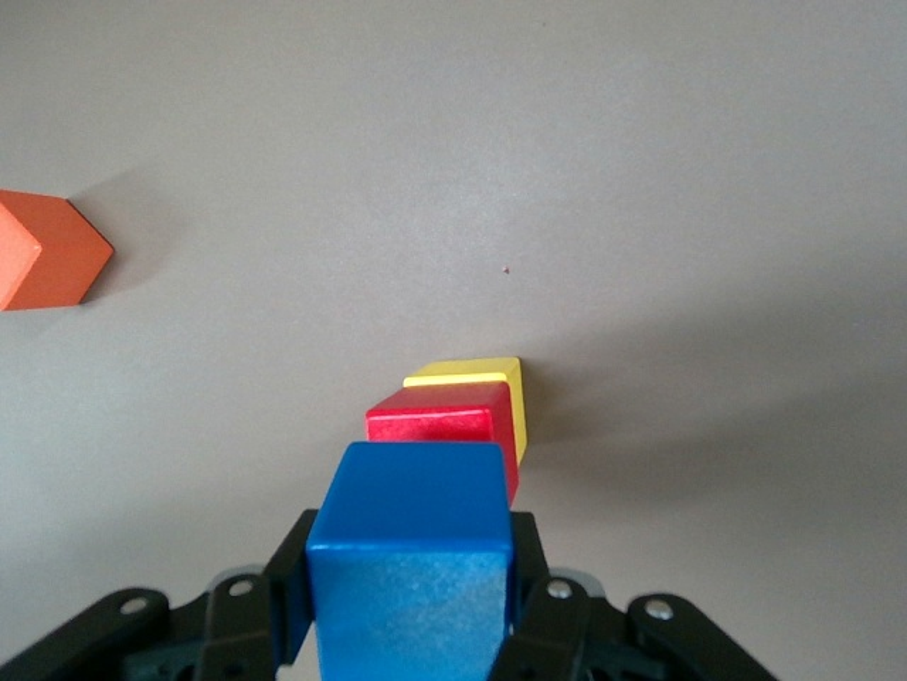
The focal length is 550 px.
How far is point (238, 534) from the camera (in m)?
0.348
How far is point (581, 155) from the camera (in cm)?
27.2
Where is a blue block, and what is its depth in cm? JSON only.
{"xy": [411, 561], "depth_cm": 12.6}
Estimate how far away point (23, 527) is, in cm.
39.2
